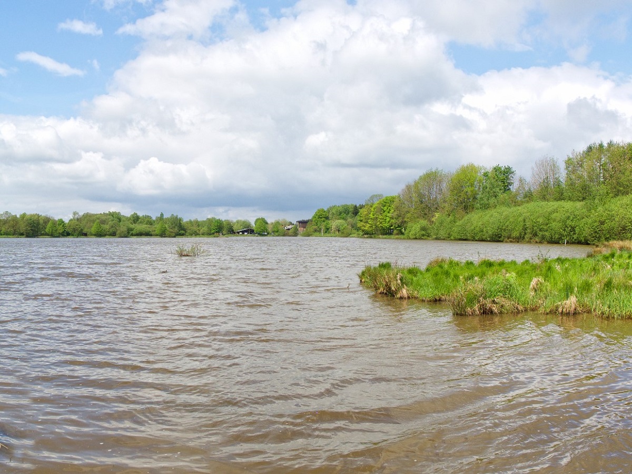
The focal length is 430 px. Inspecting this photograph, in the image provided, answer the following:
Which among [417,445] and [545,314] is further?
[545,314]

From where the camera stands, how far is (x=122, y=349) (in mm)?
9852

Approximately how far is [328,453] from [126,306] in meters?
12.6

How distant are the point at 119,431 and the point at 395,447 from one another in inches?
142

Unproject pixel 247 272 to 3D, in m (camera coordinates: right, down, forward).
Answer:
(-4.56, 2.38, 28.33)

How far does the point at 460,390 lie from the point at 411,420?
152 cm

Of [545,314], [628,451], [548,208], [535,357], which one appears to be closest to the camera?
[628,451]

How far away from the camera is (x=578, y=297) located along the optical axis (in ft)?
42.6

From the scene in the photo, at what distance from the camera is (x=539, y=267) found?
677 inches

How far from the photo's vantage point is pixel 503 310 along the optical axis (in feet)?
44.2

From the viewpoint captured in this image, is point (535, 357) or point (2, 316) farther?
point (2, 316)

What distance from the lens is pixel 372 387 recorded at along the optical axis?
7.29 m

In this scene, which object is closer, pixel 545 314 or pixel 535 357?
pixel 535 357

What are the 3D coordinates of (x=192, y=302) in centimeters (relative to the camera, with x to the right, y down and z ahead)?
(-476, 252, 1645)

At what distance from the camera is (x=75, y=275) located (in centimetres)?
2583

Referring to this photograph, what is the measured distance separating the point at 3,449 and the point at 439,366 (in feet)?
22.9

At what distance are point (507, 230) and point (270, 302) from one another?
6800 centimetres

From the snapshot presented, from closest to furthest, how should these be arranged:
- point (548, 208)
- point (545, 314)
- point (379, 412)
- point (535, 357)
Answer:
point (379, 412) < point (535, 357) < point (545, 314) < point (548, 208)

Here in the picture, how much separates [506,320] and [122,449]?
36.0 feet

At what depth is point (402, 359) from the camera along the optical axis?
8.95 metres

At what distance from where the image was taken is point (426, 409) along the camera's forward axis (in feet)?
20.8

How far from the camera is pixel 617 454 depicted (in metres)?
4.80

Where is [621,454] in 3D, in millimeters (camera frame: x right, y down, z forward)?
(3423, 2440, 4789)
